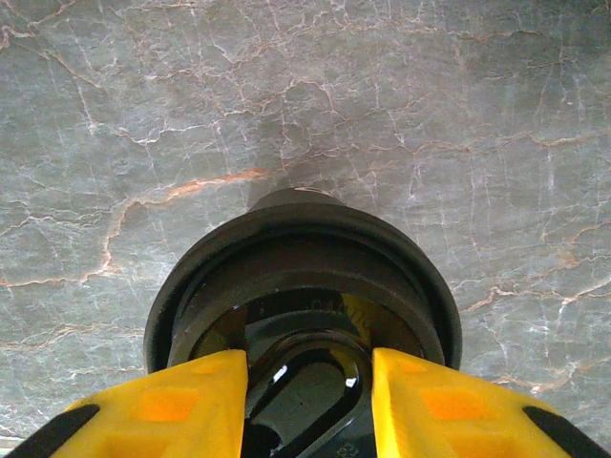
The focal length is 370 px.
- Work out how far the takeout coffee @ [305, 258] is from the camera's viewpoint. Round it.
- 9cm
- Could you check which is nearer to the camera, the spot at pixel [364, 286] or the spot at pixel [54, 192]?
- the spot at pixel [364, 286]
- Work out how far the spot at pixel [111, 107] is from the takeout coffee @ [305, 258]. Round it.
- 15cm
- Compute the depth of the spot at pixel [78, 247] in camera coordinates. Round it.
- 20cm
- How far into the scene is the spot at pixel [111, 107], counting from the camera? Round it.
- 19cm
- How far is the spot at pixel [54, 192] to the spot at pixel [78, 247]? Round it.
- 3cm
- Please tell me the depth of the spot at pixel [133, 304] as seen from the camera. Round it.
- 22cm
